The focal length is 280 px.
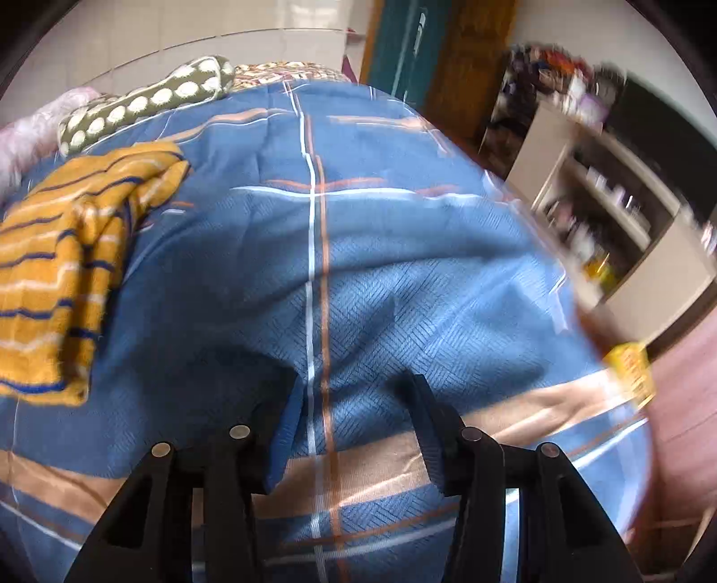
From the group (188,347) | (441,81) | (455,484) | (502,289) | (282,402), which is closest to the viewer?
(455,484)

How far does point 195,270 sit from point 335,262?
0.085m

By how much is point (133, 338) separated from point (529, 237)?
30.6 cm

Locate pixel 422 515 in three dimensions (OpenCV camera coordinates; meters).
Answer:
(0.028, 0.084, 0.085)

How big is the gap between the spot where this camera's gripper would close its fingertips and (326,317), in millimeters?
35

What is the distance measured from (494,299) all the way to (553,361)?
54mm

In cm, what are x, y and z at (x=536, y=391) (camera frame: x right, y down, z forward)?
(9.8, 4.5, 11.9)

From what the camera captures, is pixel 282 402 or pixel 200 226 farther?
pixel 200 226

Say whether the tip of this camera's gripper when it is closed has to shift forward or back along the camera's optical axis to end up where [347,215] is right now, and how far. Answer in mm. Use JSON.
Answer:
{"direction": "forward", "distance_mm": 63}

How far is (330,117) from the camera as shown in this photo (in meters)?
0.326

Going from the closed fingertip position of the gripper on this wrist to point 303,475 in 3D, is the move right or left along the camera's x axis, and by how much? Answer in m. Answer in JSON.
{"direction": "left", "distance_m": 0.021}

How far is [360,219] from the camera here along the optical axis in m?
0.191

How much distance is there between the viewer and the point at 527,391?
0.120m

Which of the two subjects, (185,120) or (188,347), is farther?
(185,120)

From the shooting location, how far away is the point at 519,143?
1373mm

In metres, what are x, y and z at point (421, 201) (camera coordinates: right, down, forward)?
(0.058, -0.090, 0.215)

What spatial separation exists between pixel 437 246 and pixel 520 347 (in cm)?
8.9

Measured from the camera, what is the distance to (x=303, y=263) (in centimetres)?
14.9

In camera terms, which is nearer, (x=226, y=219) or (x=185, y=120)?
(x=226, y=219)

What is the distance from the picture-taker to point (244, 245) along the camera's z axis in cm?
16.1

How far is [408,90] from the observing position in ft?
7.740

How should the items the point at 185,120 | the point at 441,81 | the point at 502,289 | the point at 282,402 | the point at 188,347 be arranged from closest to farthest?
the point at 282,402 < the point at 188,347 < the point at 502,289 < the point at 185,120 < the point at 441,81

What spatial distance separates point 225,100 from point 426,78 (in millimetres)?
3062

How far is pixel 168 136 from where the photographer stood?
281mm

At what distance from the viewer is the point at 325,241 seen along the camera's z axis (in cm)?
16.4

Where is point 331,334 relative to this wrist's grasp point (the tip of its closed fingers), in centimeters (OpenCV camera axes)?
(-1.1, -2.4, 0.0)

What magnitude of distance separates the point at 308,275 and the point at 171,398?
0.311 feet
